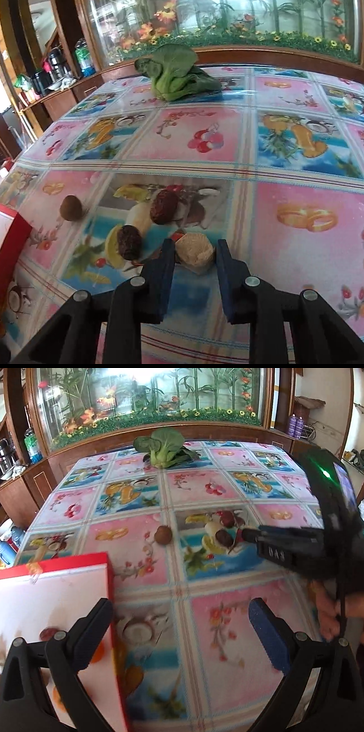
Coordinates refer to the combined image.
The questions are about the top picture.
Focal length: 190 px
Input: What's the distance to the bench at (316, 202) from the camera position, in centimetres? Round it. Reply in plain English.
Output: The estimated depth of the bench at (316, 202) from the camera is 13 cm.
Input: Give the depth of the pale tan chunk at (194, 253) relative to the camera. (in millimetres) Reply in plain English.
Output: The estimated depth of the pale tan chunk at (194, 253) from the camera is 110 mm.
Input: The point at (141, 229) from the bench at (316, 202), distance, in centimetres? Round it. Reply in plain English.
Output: A straight line from the point at (141, 229) to the bench at (316, 202) would be 14 cm long.
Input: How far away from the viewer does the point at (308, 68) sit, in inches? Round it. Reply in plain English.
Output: Looking through the camera, the point at (308, 68) is about 31 in away.
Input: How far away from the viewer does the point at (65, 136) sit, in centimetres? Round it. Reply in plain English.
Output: The z-distance from the camera to the point at (65, 136) is 33 cm.
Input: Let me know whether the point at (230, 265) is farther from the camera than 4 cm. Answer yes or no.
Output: Yes.
